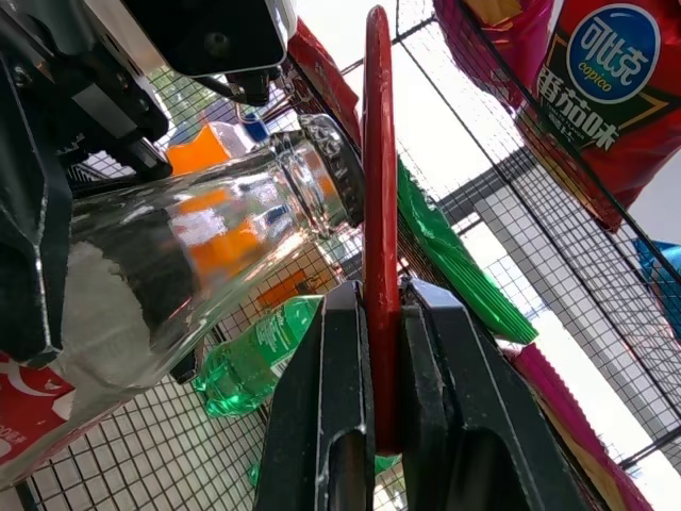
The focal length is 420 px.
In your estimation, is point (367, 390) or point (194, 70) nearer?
point (367, 390)

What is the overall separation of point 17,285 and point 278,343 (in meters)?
0.262

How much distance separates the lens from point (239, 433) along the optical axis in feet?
1.146

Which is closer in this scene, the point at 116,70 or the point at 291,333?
the point at 116,70

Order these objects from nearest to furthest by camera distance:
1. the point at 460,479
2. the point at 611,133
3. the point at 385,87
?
1. the point at 460,479
2. the point at 385,87
3. the point at 611,133

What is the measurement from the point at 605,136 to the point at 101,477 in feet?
1.128

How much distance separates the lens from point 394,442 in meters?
0.071

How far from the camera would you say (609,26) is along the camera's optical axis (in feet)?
0.741

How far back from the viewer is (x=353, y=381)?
64 millimetres

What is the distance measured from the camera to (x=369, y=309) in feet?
0.255

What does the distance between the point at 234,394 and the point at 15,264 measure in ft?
0.918

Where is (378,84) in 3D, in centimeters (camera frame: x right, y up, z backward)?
(0.9, 3.6, -8.8)

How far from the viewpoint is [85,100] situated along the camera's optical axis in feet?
0.343

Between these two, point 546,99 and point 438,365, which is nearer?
point 438,365

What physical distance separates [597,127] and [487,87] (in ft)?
0.344

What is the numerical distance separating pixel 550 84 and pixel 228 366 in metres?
0.311

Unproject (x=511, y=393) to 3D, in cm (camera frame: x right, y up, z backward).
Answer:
(2.6, -2.1, -6.2)

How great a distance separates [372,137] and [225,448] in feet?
0.990

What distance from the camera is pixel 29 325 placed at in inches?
2.57

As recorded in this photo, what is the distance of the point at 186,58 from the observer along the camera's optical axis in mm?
115

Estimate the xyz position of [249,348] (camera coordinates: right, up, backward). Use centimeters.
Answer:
(-6.8, -7.4, -33.1)

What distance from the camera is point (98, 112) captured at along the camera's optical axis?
0.111 m

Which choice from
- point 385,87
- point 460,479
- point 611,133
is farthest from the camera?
point 611,133
